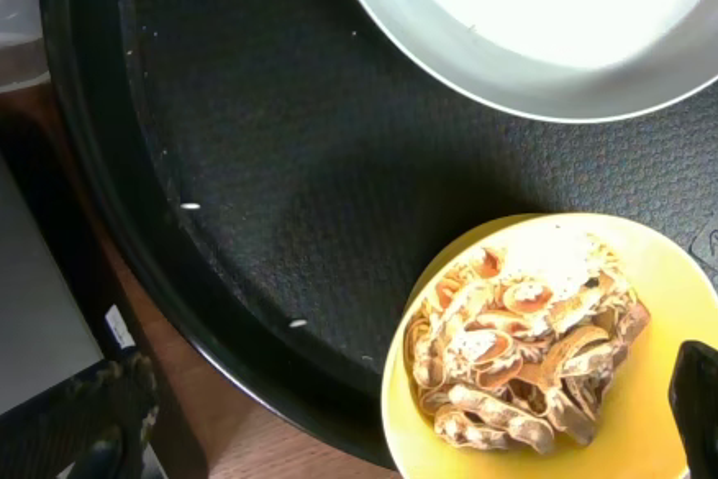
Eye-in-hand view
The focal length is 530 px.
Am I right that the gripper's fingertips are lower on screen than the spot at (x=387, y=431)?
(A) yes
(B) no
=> B
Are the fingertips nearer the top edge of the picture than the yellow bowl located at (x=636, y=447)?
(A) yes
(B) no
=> A
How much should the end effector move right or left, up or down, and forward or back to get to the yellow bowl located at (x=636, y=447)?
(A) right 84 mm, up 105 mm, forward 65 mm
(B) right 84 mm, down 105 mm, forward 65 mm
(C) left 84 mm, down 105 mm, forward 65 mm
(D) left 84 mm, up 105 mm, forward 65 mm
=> B
